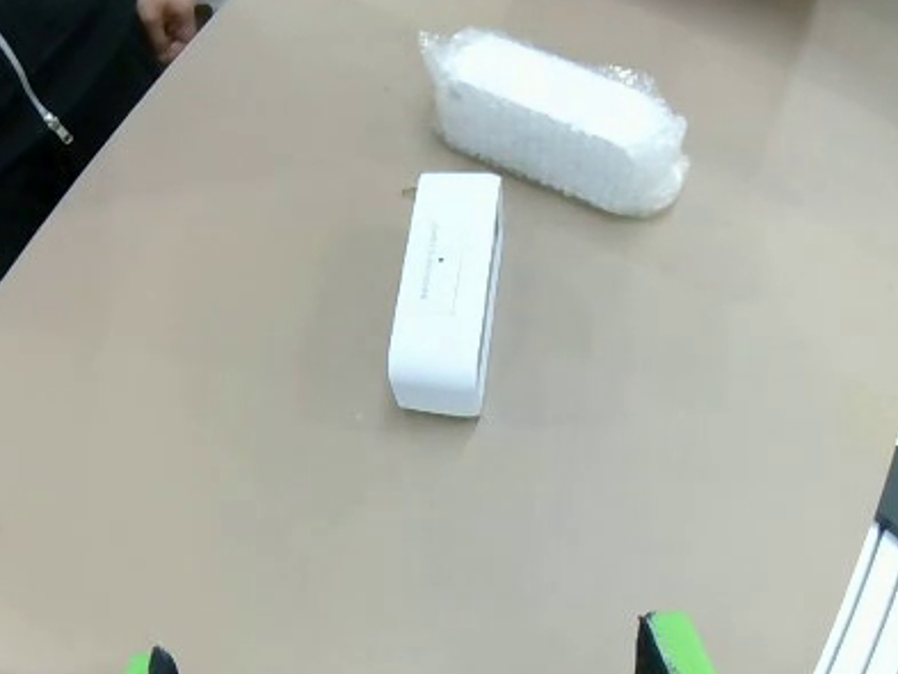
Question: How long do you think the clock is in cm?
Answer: Around 14.0 cm.

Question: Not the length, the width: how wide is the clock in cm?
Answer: Around 5.2 cm.

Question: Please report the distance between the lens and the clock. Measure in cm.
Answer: Around 43.8 cm.

